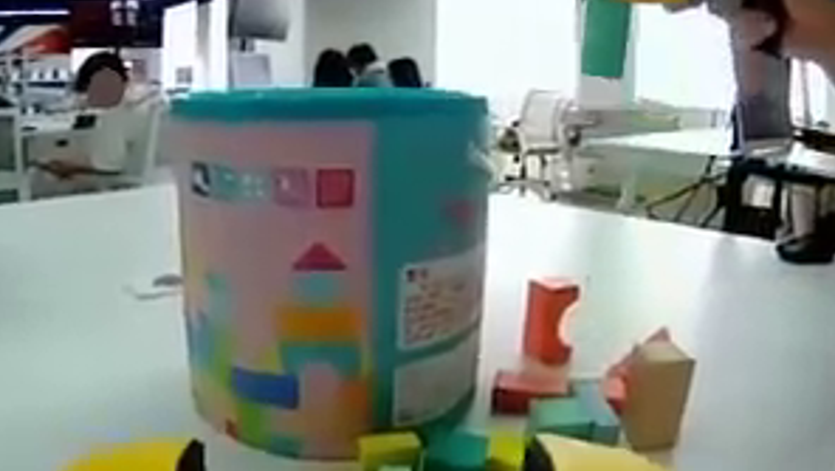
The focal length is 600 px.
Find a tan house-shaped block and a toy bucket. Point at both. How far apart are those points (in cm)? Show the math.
Tan house-shaped block: pixel (650, 387), depth: about 30.4 cm
Toy bucket: pixel (325, 263), depth: about 29.4 cm
Gap across the image: about 20.5 cm
Depth gap = 30.4 - 29.4 = 1.0 cm
Distance = sqrt(gap across the image^2 + depth gap^2) = sqrt(20.5^2 + 1.0^2) = 20.5 cm
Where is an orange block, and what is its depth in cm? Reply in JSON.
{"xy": [545, 317], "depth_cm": 43.0}
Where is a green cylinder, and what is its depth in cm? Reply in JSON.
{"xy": [607, 29], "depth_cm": 31.8}
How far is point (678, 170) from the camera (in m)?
2.11
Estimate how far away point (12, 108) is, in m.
2.42
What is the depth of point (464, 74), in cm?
576.5
